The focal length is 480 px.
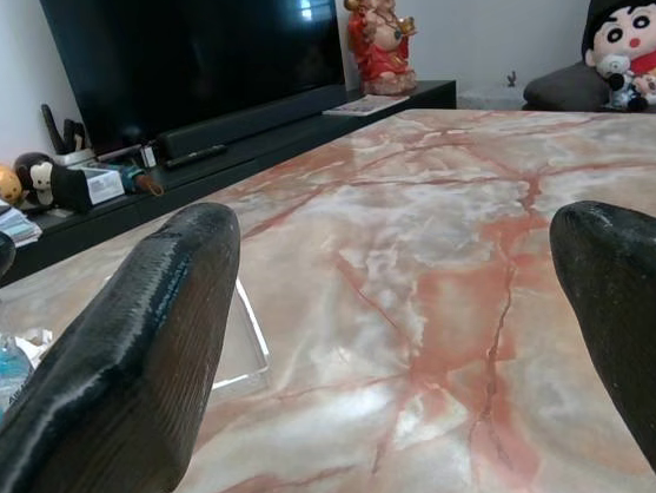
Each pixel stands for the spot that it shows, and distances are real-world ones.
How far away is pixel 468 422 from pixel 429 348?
5.5 cm

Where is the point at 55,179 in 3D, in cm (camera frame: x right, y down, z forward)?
(-61.5, -15.1, 107.6)

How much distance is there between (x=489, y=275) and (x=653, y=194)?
0.19m

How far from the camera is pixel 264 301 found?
1.120 ft

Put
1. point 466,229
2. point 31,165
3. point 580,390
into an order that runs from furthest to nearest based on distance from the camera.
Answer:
point 31,165
point 466,229
point 580,390

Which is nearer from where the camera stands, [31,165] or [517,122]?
[517,122]

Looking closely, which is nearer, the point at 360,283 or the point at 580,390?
the point at 580,390

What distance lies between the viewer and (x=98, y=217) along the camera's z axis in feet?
3.40

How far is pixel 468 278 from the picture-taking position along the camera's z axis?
1.082ft

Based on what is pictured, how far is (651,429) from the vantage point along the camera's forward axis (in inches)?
2.93

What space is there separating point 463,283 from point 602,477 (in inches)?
5.97

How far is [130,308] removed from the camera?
62 millimetres

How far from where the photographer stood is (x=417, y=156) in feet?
1.95

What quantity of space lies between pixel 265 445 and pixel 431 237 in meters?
0.22

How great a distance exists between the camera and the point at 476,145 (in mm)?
599

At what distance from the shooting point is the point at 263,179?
0.61 meters

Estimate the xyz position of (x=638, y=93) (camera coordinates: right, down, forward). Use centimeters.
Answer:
(97.4, -47.8, 149.1)

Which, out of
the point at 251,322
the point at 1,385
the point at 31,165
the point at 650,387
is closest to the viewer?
the point at 650,387

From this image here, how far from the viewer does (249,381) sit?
0.869 ft

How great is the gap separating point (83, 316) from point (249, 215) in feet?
1.45

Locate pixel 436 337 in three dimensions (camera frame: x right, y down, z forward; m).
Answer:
(0.063, 0.053, 0.279)

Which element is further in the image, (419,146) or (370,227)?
(419,146)

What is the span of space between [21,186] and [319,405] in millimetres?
1228
